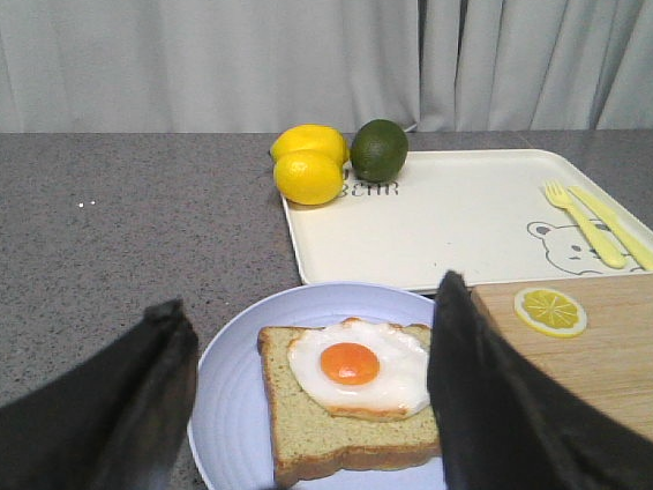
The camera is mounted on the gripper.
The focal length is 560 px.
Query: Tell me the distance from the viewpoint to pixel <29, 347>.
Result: 428 mm
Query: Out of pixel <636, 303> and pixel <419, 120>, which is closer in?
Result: Pixel <636, 303>
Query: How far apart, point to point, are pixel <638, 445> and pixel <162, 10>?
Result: 703 mm
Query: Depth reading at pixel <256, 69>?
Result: 724 mm
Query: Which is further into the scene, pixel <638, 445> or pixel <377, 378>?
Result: Pixel <377, 378>
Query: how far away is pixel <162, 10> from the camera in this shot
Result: 662 mm
